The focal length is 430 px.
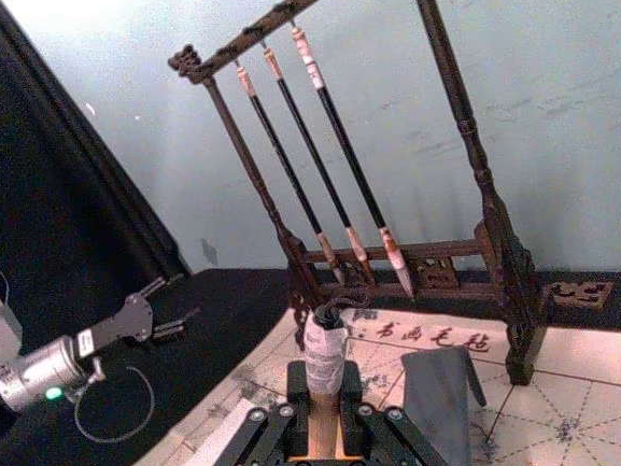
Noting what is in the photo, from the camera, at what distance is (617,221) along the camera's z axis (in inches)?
15.15

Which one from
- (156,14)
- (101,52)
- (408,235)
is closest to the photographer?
(408,235)

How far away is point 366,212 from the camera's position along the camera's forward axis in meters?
0.586

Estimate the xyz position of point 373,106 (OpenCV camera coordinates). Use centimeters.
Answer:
(7.2, -14.4, 48.4)

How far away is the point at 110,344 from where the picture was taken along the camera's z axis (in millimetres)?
481

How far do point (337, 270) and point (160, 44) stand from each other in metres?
0.482

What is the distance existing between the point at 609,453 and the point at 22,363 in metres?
0.539

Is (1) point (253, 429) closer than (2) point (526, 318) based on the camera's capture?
Yes

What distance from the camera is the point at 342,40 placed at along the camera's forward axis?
46.4 cm

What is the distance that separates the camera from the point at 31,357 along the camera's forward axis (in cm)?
46.5

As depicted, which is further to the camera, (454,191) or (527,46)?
(454,191)

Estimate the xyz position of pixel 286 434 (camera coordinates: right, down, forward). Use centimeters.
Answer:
(-0.7, 6.3, 13.0)

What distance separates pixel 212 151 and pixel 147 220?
0.399m

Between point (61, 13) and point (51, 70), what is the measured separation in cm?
21.1

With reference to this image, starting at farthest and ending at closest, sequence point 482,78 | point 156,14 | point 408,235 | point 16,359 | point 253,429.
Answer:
point 156,14, point 408,235, point 16,359, point 482,78, point 253,429

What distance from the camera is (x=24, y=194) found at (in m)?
0.932

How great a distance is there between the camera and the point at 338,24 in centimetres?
45.6

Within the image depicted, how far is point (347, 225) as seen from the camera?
1.380 ft

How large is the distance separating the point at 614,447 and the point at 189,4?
65.7 centimetres

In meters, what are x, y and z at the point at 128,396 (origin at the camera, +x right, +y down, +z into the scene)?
(-0.276, 0.248, 0.630)

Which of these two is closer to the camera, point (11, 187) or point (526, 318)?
point (526, 318)

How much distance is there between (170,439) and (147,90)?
0.593 metres

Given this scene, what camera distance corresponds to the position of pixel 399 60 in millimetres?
436
